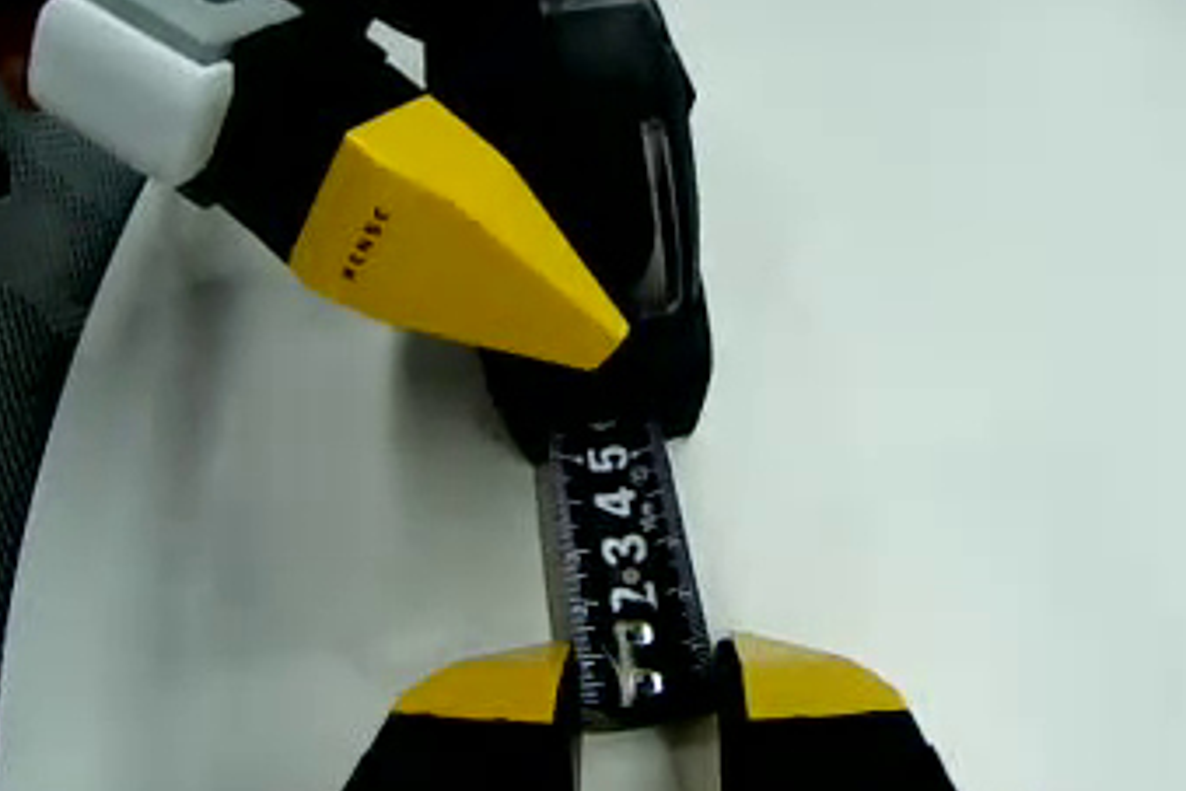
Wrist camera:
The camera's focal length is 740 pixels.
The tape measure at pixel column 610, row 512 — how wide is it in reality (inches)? Approximately 1.0 inches.
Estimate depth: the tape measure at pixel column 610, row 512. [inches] 5.2 inches.
